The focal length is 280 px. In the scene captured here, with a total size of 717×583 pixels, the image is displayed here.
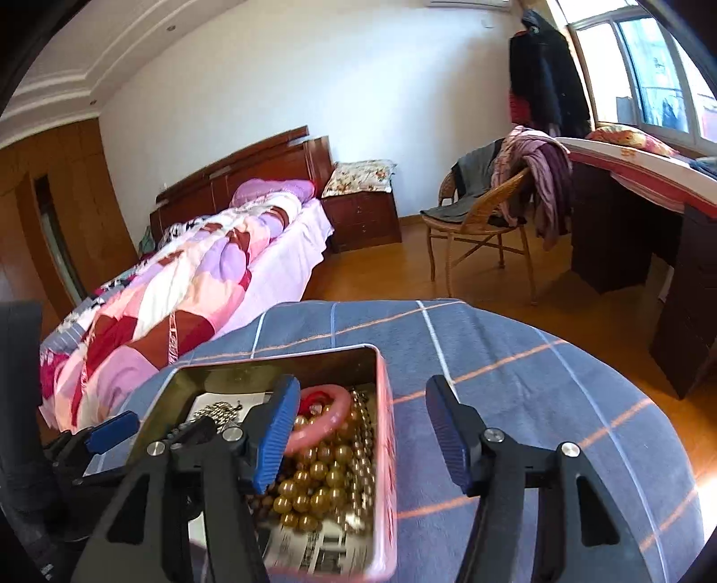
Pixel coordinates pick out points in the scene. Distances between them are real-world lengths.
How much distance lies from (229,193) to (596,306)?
2663 millimetres

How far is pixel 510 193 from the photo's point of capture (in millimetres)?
778

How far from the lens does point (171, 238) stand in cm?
181.0

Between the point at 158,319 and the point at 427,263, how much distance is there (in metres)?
1.449

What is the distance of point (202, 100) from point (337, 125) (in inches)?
54.97

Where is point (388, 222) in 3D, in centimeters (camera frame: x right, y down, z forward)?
(19.5, -63.1, 193.3)

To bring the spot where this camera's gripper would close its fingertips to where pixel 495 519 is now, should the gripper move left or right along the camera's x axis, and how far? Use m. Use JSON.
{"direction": "right", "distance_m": 0.029}

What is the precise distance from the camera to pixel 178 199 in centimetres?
207.9

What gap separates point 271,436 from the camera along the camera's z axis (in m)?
0.080

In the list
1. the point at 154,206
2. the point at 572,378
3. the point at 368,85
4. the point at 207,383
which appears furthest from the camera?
the point at 154,206

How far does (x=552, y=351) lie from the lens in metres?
0.177

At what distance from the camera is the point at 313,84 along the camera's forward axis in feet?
5.471

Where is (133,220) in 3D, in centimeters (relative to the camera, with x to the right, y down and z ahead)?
(-274.9, -106.9, 234.4)

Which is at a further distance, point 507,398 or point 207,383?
point 207,383

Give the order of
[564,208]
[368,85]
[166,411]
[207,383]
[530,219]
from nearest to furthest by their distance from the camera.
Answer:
[166,411] < [207,383] < [564,208] < [530,219] < [368,85]

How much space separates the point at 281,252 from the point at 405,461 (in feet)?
3.764

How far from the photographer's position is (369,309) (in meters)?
0.286

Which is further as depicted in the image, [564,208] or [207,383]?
[564,208]

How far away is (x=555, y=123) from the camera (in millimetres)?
1163

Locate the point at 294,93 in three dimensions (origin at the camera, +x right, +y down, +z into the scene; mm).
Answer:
(-553, -1786, 1713)

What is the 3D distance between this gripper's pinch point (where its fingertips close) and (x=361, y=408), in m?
0.069

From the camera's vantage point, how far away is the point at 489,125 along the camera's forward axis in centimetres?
172.2

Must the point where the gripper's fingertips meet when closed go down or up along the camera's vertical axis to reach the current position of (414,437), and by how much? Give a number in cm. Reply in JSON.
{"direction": "down", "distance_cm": 4.9}

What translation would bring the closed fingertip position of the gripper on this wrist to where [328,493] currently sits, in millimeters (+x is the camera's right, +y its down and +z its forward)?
(-20, 68, 1)

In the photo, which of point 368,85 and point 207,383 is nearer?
point 207,383

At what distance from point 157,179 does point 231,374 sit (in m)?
3.152

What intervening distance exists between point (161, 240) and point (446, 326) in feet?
8.917
